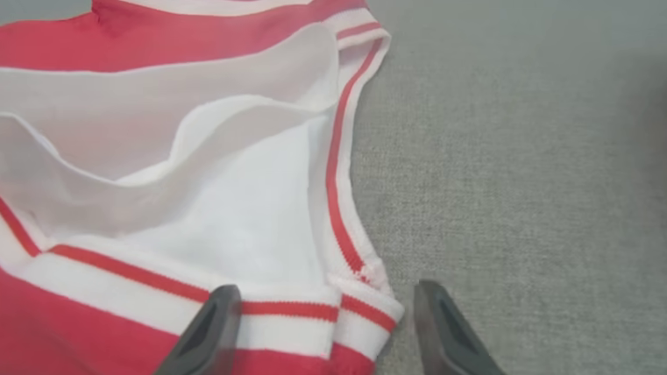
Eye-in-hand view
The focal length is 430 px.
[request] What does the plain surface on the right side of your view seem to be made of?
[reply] Woven fabric
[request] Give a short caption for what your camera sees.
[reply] Gripper over a red-and-white striped-trim garment
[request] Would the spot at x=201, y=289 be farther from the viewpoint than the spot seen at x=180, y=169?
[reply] no
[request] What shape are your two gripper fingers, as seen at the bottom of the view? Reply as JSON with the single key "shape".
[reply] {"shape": "tapered, narrowing towards the tips"}
